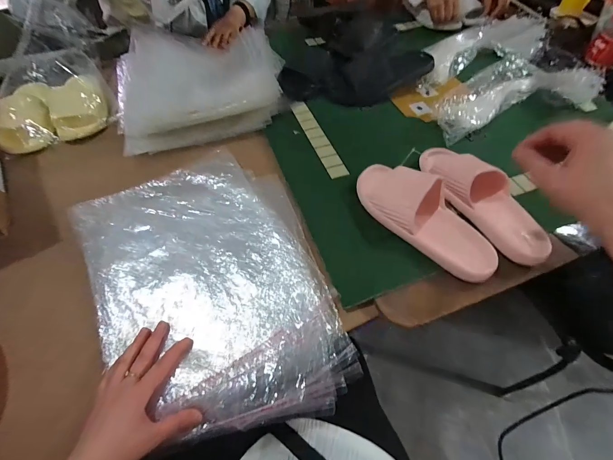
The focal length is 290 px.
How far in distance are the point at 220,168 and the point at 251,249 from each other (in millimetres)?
198

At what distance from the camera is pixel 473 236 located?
472 millimetres

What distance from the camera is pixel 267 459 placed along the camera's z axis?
1.439 feet

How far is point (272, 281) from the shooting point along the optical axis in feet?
1.476

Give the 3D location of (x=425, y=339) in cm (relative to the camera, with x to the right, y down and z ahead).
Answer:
(44.6, 41.2, 108.2)

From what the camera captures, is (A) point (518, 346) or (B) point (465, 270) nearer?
(B) point (465, 270)

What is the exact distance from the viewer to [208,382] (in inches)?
15.02

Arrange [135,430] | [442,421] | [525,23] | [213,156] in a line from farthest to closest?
[442,421] → [525,23] → [213,156] → [135,430]

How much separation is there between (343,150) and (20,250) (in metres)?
0.667

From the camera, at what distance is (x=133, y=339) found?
412 millimetres

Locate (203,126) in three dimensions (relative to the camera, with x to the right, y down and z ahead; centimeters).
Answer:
(-22.0, -22.3, 61.7)

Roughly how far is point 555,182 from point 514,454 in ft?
3.598

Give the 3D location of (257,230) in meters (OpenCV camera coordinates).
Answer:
(-0.086, 0.000, 0.505)

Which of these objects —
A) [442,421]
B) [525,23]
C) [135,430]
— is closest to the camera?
[135,430]

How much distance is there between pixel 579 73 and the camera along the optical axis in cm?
71.3

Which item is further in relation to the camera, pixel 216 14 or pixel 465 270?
pixel 216 14

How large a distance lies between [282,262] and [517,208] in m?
0.423

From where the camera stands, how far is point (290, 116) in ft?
2.203

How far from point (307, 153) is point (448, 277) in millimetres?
359

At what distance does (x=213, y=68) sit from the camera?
716 mm

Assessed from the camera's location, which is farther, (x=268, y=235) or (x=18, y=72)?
(x=18, y=72)

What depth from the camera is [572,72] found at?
71.7cm

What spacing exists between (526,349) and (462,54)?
99.4 cm
